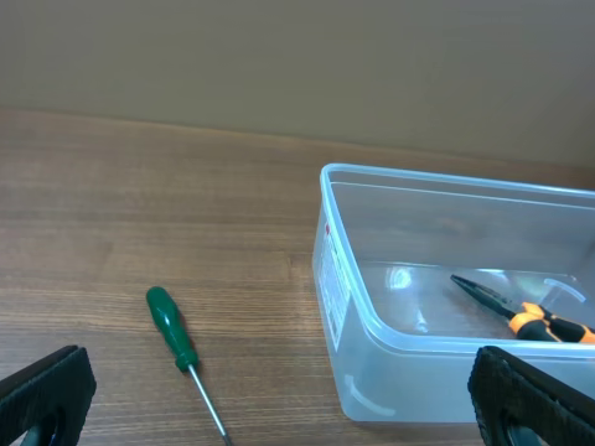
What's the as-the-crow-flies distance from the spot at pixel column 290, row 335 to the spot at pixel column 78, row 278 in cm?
about 17.4 cm
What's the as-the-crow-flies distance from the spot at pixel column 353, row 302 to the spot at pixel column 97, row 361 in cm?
about 17.5 cm
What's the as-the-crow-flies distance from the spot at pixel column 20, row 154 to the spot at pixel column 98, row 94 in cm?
about 14.6 cm
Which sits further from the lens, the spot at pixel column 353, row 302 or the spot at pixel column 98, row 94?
the spot at pixel column 98, row 94
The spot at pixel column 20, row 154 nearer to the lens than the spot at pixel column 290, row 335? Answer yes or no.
no
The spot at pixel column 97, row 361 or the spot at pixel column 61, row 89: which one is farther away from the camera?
the spot at pixel column 61, row 89
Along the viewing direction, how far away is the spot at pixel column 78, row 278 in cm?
about 31.4 cm
